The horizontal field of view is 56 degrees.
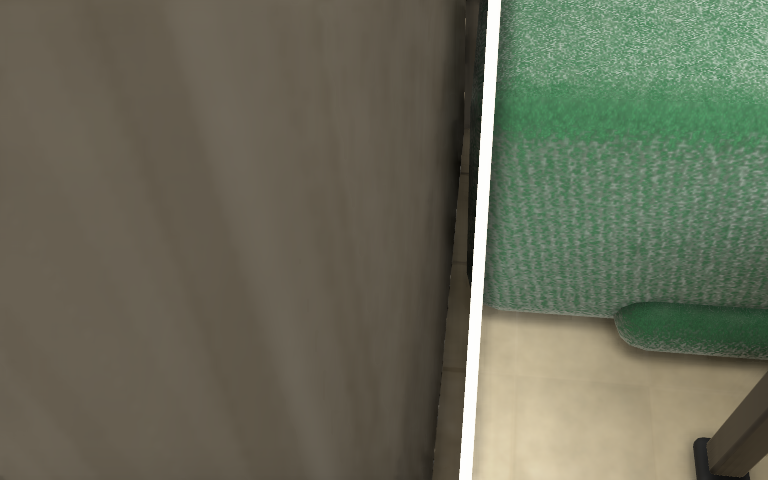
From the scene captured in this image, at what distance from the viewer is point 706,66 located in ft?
4.599

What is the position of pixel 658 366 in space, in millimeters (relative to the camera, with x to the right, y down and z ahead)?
(740, 341, 1960)

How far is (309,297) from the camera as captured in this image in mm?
425

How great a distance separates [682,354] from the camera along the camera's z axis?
1.974 m

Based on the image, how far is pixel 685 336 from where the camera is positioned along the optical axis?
1855mm

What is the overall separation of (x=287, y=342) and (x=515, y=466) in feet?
5.224

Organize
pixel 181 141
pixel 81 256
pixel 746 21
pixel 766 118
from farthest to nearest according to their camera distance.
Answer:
1. pixel 746 21
2. pixel 766 118
3. pixel 181 141
4. pixel 81 256

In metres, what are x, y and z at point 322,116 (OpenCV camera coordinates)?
(-0.036, -0.073, 0.430)

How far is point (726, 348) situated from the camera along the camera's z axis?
6.104 ft

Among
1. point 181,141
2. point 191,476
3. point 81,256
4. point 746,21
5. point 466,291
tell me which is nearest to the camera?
point 81,256

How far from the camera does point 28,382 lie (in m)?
0.164

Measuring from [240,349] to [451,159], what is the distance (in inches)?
61.97

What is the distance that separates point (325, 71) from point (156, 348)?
0.805ft

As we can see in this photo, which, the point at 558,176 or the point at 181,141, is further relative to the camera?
the point at 558,176

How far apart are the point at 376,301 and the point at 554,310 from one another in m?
1.376

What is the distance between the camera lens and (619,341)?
2.010 meters

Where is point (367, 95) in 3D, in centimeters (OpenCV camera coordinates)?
(-1.3, -11.5, 57.7)

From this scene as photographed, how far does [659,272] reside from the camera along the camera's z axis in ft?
5.780

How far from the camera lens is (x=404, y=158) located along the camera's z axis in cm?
84.8

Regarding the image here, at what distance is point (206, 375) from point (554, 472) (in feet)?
5.618

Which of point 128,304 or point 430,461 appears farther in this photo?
point 430,461

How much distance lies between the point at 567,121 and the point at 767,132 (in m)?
0.366

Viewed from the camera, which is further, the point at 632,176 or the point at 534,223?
the point at 534,223
